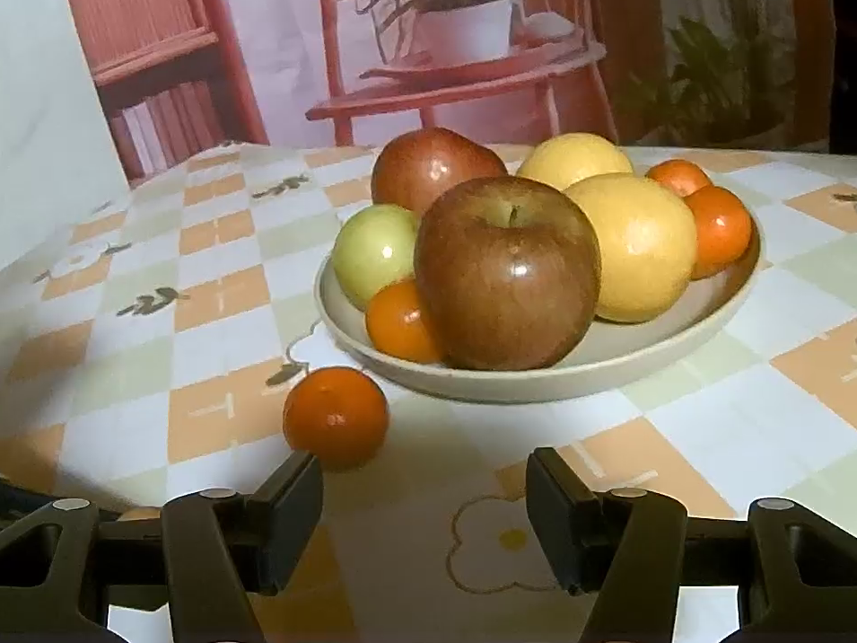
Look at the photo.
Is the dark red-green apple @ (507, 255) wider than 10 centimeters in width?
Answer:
No.
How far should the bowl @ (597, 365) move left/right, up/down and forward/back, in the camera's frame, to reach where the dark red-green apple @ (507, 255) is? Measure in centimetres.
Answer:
Left by 3.0 centimeters, then up by 3.3 centimeters, then back by 1.1 centimeters.
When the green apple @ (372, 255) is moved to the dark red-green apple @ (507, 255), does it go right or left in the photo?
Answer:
Right.
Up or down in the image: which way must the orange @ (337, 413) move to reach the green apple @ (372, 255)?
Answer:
Up.
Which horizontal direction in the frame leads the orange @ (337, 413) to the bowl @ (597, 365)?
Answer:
Right.
